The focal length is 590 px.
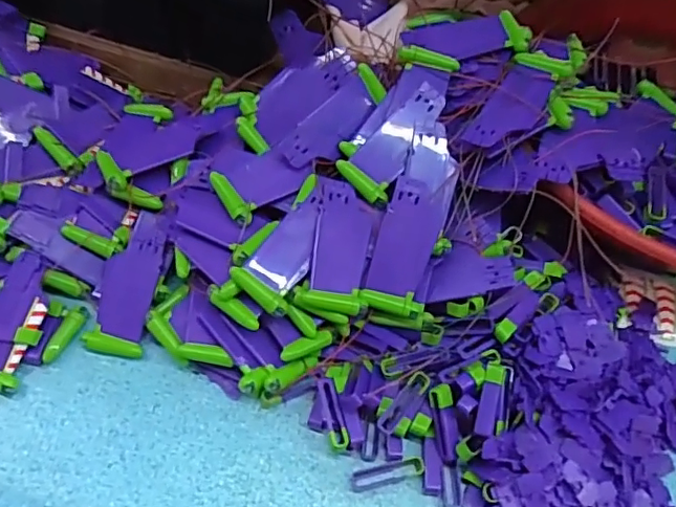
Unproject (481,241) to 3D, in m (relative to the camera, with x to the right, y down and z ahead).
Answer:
(0.101, -0.008, 0.413)

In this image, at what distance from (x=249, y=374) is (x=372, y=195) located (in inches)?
5.68

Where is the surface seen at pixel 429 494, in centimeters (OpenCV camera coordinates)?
(5.7, 15.2, 37.1)

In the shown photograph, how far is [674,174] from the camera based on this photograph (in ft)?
1.40

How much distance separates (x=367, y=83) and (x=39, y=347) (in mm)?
292

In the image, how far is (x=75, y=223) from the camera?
0.42 metres

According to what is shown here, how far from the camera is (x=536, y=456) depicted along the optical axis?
35.5 cm

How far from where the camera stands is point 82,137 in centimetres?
45.3

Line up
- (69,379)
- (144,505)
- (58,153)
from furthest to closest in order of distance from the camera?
(58,153) → (69,379) → (144,505)

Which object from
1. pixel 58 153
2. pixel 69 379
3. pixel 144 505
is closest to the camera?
pixel 144 505

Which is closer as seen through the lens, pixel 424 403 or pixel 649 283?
pixel 424 403

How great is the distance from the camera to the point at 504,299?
0.41m

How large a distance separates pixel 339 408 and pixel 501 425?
10.3 cm

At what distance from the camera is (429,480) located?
37.1 centimetres

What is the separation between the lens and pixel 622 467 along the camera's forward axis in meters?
0.37

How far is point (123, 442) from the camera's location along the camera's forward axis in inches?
14.82

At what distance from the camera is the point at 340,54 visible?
429 mm

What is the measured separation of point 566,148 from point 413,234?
0.12 metres

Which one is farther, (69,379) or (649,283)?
(649,283)

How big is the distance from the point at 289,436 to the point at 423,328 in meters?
0.11

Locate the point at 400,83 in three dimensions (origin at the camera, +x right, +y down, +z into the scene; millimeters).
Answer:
(45, -121, 420)

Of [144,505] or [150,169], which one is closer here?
[144,505]

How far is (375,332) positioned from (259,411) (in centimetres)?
9.4
